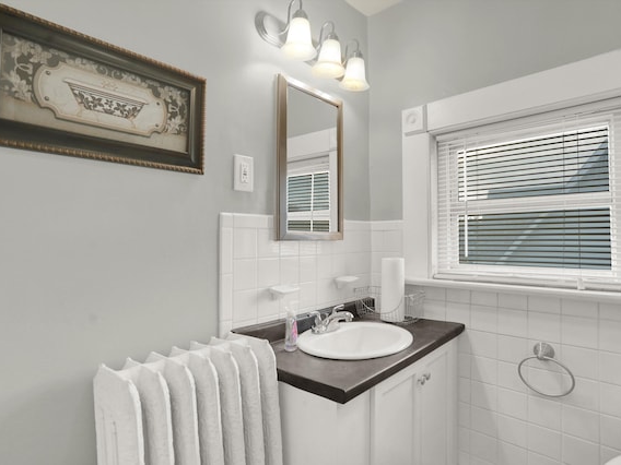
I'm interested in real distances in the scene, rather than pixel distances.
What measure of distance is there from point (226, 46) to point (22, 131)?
82cm

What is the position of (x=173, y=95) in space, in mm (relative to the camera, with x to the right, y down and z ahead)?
(-482, -482, 1305)

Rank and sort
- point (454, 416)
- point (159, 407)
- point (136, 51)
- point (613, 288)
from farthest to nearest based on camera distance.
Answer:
point (454, 416) → point (613, 288) → point (136, 51) → point (159, 407)

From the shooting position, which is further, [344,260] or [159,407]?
[344,260]

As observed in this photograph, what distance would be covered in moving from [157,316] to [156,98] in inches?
29.0

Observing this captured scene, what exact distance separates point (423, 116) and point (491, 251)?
2.60 ft

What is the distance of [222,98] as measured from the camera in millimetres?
1463

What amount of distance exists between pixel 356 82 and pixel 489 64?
0.65 metres

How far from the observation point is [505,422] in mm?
1767

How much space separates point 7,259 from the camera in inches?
37.6

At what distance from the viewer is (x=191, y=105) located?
53.2 inches

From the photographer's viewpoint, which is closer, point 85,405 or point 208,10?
point 85,405

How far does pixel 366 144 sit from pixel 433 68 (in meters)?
0.54

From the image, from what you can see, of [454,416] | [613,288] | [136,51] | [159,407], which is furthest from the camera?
[454,416]

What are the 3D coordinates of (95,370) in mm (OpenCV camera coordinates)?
(-635, 409, 1099)

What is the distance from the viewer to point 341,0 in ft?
6.88

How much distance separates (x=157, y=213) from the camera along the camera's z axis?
1.25 metres

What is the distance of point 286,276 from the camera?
169cm

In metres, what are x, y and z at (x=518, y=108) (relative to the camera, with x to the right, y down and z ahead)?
(0.95, -0.56, 1.68)

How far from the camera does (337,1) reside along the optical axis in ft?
6.78

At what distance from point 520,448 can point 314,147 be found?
172cm

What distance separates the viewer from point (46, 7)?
1.02 meters
